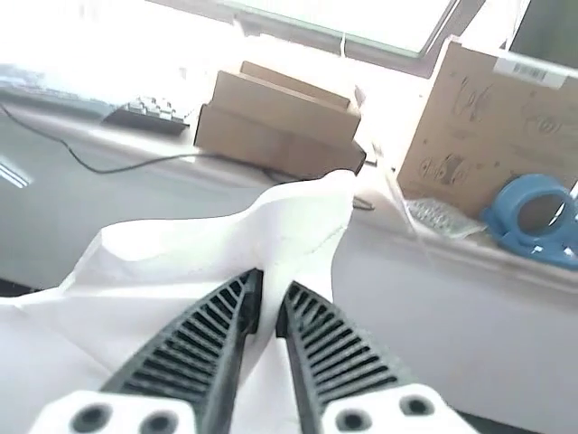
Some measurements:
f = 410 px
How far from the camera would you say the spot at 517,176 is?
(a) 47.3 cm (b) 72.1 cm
(a)
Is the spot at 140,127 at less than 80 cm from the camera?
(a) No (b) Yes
(b)
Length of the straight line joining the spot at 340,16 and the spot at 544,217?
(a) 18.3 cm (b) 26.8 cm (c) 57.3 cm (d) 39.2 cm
(d)
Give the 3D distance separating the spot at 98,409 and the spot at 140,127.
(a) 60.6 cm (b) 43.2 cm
(b)
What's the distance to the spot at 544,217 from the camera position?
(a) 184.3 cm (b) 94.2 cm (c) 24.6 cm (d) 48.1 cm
(d)
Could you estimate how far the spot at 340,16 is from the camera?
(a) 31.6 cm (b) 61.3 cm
(b)
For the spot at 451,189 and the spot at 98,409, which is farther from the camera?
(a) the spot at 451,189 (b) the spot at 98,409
(a)
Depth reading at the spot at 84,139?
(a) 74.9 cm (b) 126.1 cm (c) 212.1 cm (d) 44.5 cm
(d)
